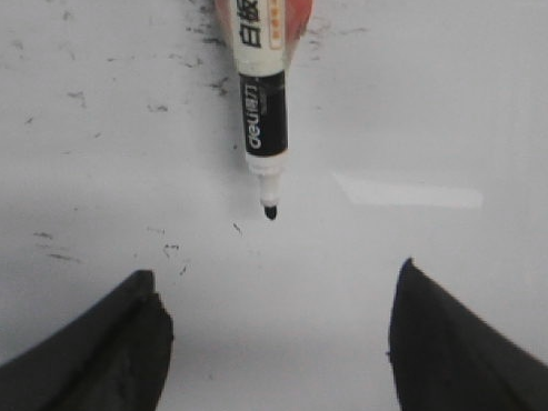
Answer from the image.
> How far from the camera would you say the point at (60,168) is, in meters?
Around 0.206 meters.
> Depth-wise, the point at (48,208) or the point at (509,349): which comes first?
The point at (509,349).
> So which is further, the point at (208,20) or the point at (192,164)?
The point at (192,164).
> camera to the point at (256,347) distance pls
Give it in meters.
Around 0.266 meters.
